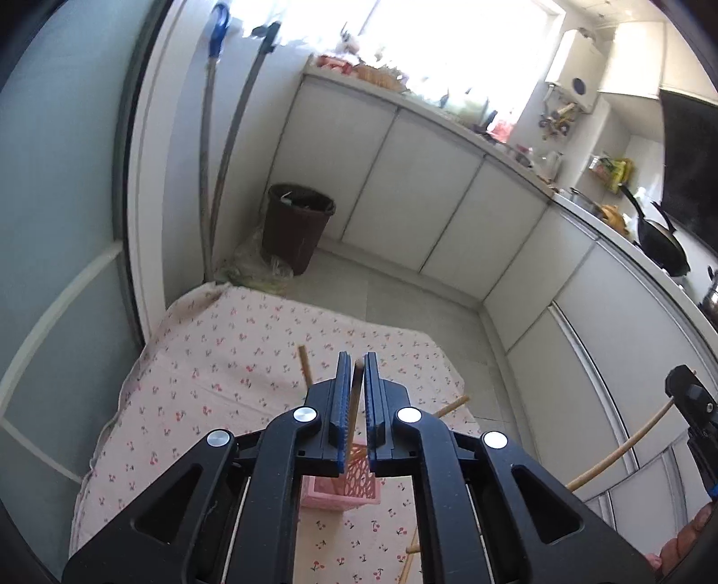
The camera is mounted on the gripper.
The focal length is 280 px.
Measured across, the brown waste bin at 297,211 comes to 21.5 centimeters.
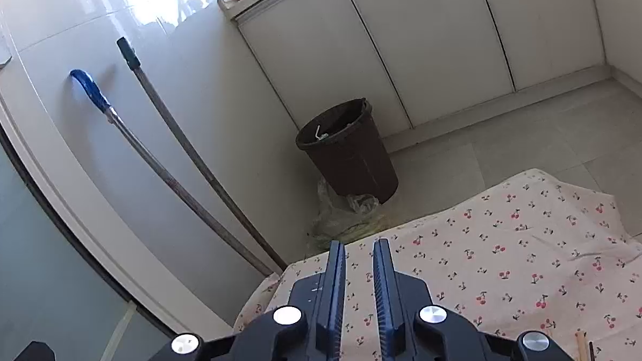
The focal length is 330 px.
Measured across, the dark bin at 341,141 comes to 21.3 centimeters.
